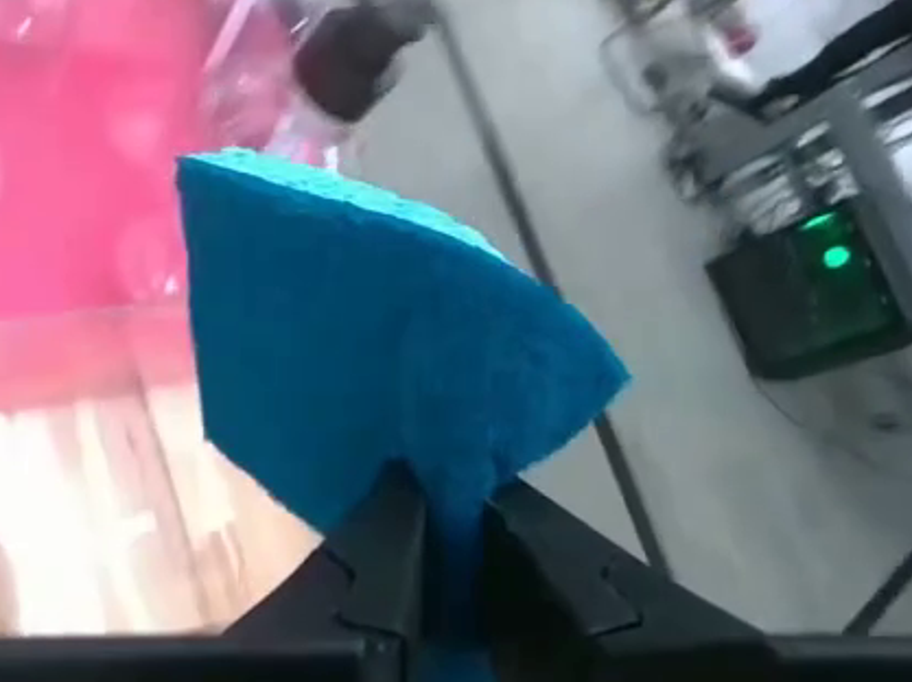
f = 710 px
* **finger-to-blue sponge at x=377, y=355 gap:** 2.5 cm
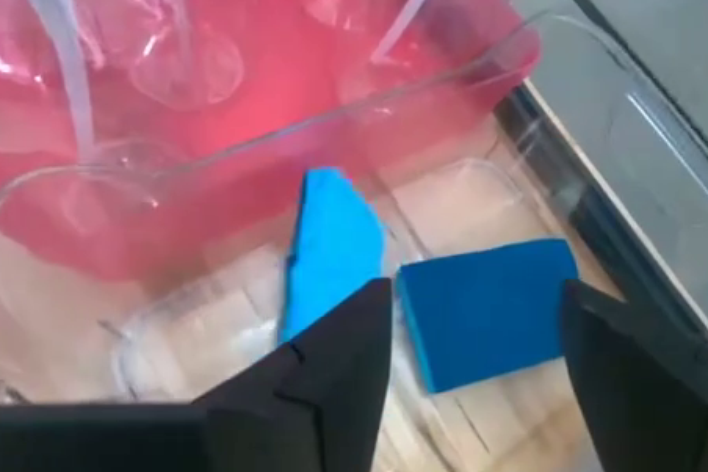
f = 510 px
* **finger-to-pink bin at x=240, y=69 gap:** 23.5 cm
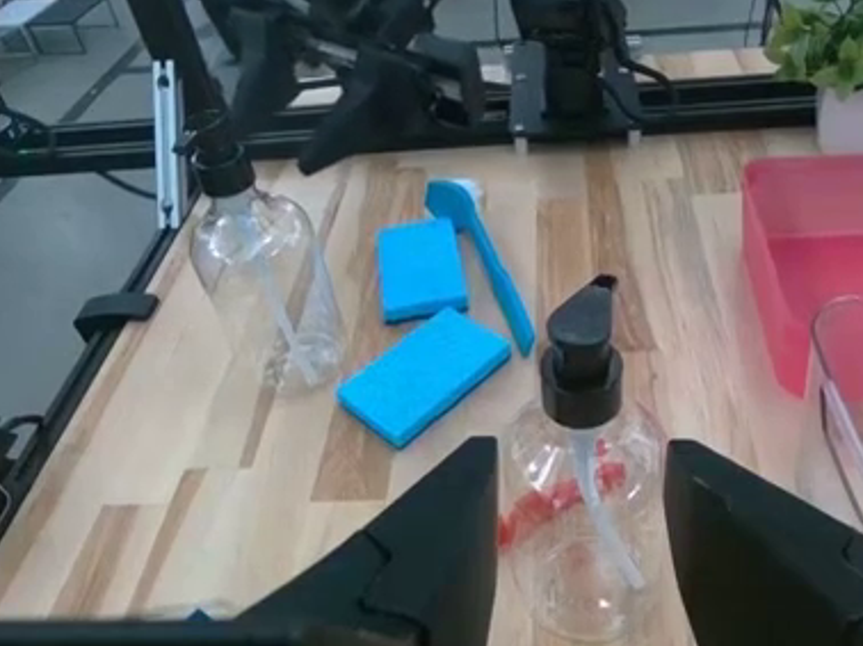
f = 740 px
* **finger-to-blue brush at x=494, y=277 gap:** 42.4 cm
